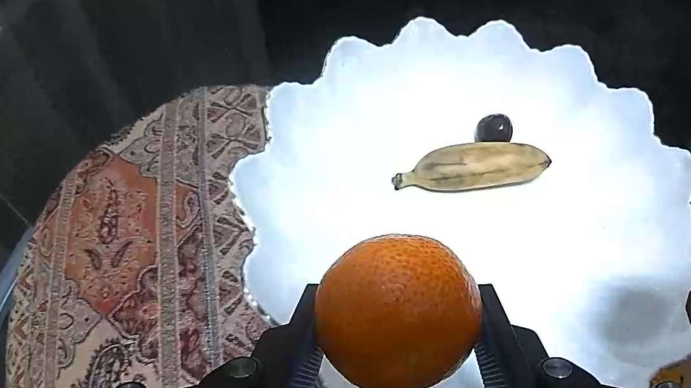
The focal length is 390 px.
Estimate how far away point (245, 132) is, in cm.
29.7
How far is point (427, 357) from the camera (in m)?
0.09
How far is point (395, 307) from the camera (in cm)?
8.9
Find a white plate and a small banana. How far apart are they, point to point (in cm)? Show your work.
White plate: at (590, 254), depth: about 24.3 cm
Small banana: at (461, 167), depth: about 24.9 cm
Difference in the image plane: about 10.7 cm
Depth difference = 24.9 - 24.3 = 0.6 cm
Total distance = sqrt(difference in the image plane^2 + depth difference^2) = sqrt(10.7^2 + 0.6^2) = 10.7 cm
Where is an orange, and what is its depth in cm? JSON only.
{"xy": [397, 308], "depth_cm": 8.9}
